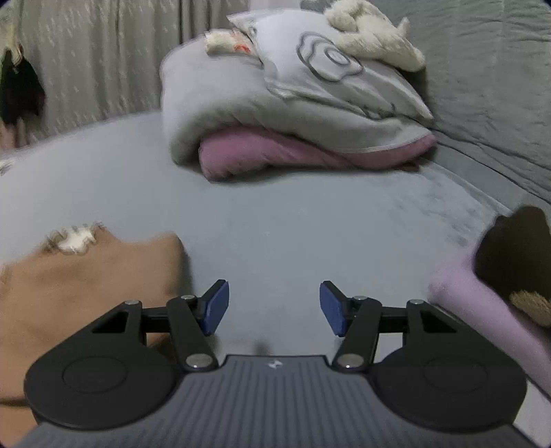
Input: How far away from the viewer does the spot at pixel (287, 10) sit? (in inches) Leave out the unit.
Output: 20.2
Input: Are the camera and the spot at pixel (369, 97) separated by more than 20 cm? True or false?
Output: True
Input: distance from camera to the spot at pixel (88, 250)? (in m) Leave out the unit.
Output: 0.260
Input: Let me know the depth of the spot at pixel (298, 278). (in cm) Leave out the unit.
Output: 25.4
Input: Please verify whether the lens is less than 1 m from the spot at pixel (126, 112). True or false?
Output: False
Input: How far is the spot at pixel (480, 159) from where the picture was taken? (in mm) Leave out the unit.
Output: 387
